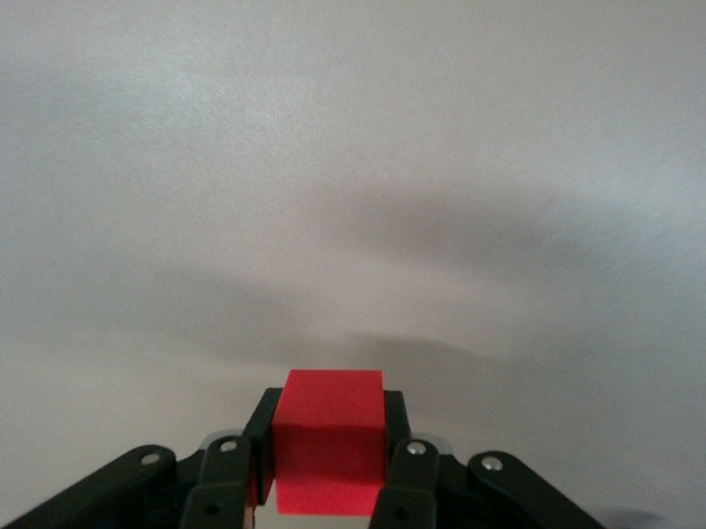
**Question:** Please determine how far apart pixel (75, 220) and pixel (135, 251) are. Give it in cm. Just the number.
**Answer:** 3.3

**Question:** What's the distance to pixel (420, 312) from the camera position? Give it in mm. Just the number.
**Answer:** 215

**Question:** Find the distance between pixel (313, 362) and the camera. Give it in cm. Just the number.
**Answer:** 22.5

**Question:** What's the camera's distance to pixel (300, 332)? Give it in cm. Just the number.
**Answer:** 22.2

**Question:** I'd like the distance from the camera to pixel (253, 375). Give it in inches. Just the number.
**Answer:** 9.0

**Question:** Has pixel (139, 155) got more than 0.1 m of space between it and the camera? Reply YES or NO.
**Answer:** YES

